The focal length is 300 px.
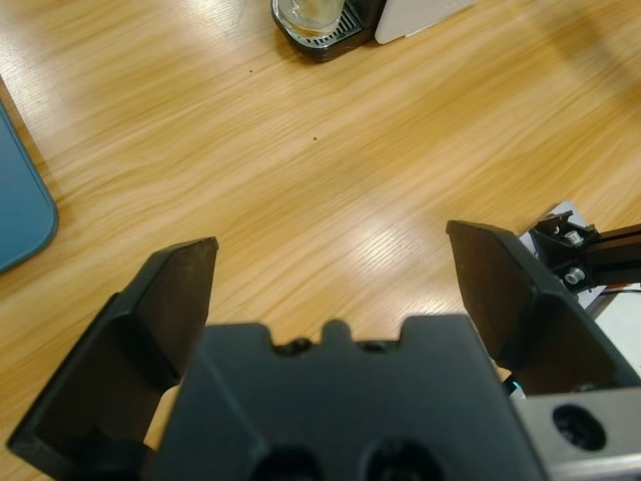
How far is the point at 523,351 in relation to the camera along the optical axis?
0.268 feet

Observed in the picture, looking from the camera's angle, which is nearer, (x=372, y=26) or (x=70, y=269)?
(x=70, y=269)

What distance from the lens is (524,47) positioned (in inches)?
15.27

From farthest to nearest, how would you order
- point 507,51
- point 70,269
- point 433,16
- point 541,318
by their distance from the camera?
1. point 507,51
2. point 433,16
3. point 70,269
4. point 541,318

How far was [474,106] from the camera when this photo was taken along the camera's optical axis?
359 mm

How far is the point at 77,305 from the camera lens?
257 millimetres

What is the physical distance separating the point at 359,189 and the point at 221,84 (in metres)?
0.179

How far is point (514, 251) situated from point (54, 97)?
40.0cm

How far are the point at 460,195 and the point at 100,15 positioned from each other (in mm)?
427

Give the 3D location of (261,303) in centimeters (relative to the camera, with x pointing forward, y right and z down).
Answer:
(28.4, -6.2, 4.1)

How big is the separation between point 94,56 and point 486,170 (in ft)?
1.425

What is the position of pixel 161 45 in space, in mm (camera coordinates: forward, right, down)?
(302, -170, -221)

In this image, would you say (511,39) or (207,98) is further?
(511,39)

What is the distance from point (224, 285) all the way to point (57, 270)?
14.2 cm

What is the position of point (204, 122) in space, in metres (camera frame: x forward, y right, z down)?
(0.299, -0.123, -0.138)

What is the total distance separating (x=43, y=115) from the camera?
0.273 metres

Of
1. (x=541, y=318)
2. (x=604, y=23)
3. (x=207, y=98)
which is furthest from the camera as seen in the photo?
(x=604, y=23)

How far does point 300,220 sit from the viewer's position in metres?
0.302

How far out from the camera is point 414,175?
331mm

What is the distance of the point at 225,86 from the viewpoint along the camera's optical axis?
0.308 m

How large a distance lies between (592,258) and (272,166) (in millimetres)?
333

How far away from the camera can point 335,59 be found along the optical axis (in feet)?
1.100

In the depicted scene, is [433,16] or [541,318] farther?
[433,16]
